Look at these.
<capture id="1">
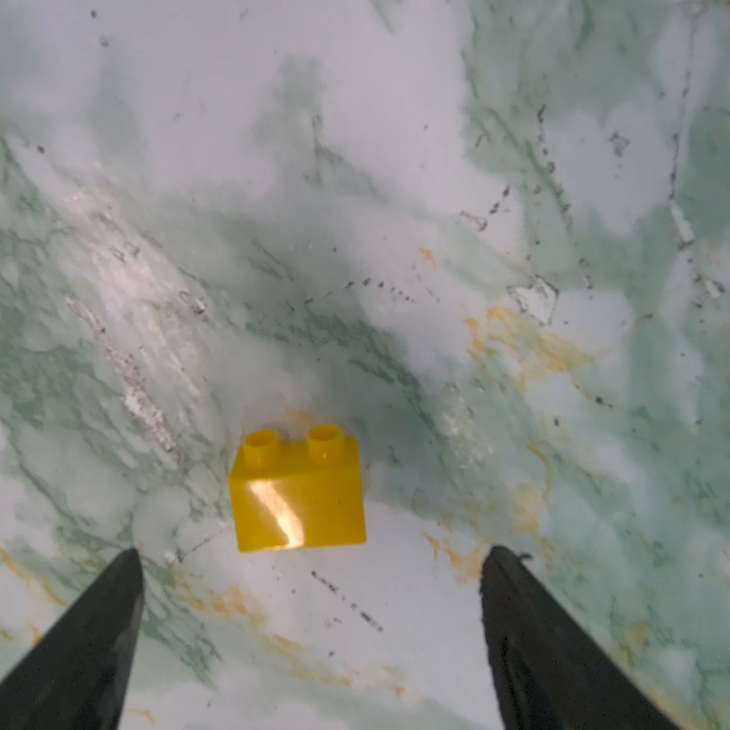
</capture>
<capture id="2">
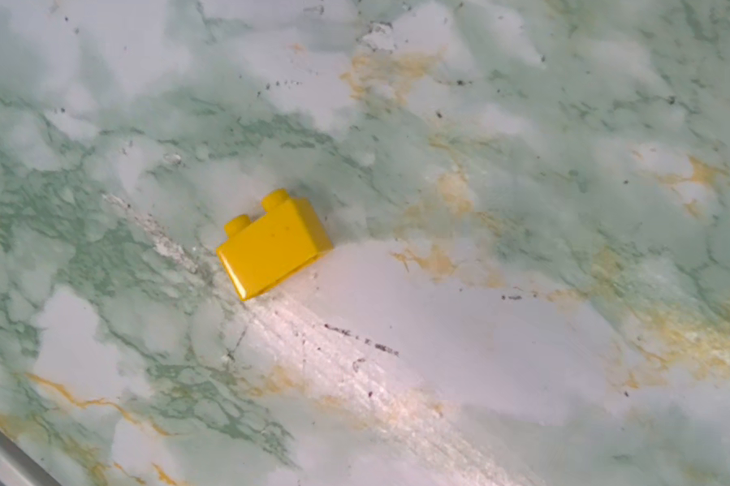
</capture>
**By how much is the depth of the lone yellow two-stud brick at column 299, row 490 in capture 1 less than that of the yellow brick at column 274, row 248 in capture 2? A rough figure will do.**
64 millimetres.

